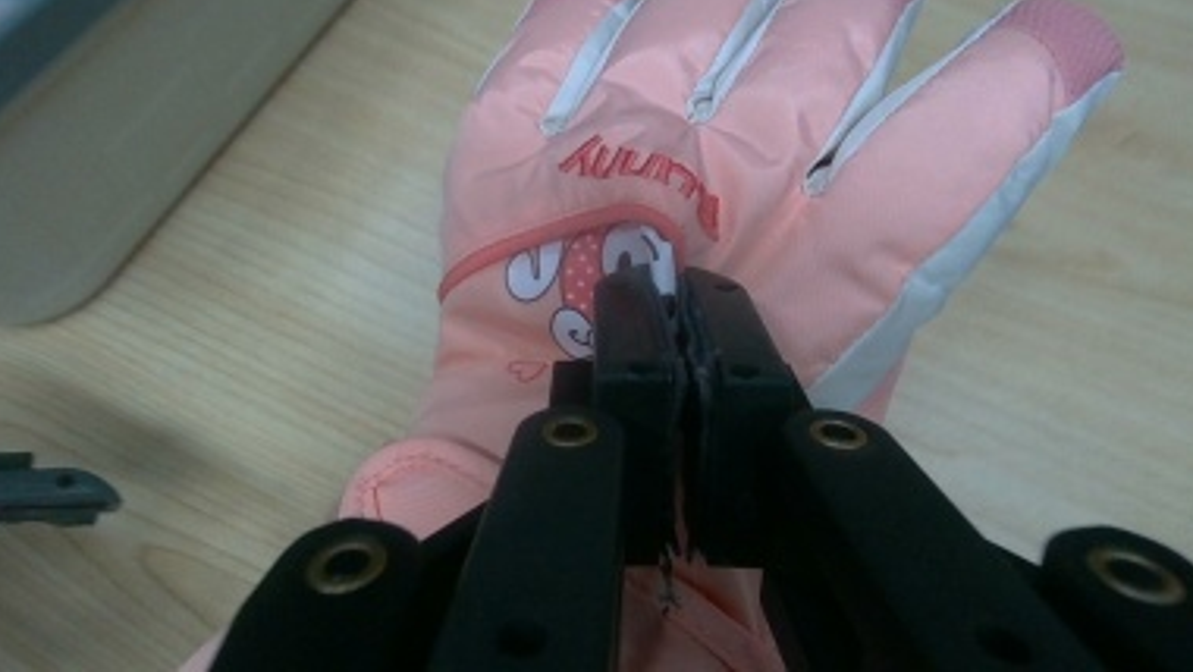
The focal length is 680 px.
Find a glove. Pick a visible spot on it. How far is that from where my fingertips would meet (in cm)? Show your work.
Where the fingertips would meet: pixel (648, 347), depth ≈ 11.2 cm
Glove: pixel (685, 133), depth ≈ 13.7 cm
Forward = object depth − fingertip depth = 13.7 − 11.2 = 2.5 cm
Right of the fingertips ≈ 1.0 cm
Down from the fingertips ≈ -4.1 cm
Total distance = √(forward² + right² + down²) = √(2.5² + 1.0² + (-4.1)²) = 4.9 cm
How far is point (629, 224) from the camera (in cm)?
12.7
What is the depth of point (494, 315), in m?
0.139
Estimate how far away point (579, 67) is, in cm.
15.6
